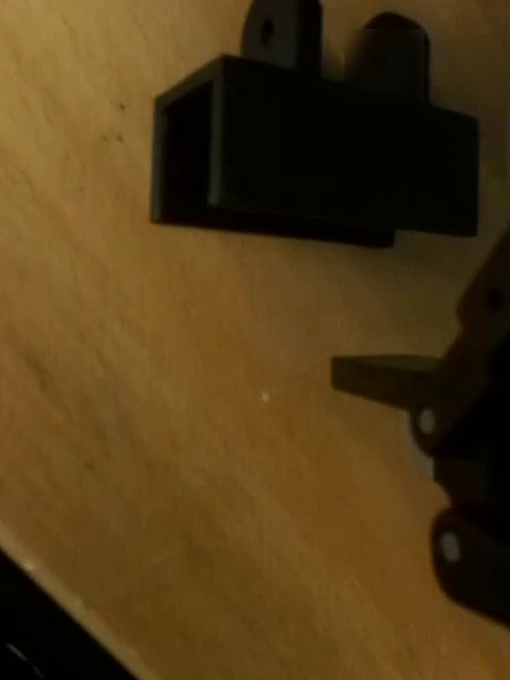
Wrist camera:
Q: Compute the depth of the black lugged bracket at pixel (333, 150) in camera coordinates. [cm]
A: ~14.8 centimeters.
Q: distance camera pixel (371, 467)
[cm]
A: ~21.0 centimeters.
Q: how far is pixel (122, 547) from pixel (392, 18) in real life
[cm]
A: ~15.6 centimeters.
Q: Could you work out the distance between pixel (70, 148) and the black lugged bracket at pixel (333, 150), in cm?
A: ~6.0 centimeters.
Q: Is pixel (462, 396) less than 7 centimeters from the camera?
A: No.
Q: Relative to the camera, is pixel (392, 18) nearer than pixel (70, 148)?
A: No.
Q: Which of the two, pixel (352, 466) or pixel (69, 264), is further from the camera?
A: Pixel (352, 466).
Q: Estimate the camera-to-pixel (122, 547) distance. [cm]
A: ~17.0 centimeters.
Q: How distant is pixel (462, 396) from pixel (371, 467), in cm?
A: ~10.9 centimeters.
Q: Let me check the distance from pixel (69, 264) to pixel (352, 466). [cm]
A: ~10.0 centimeters.
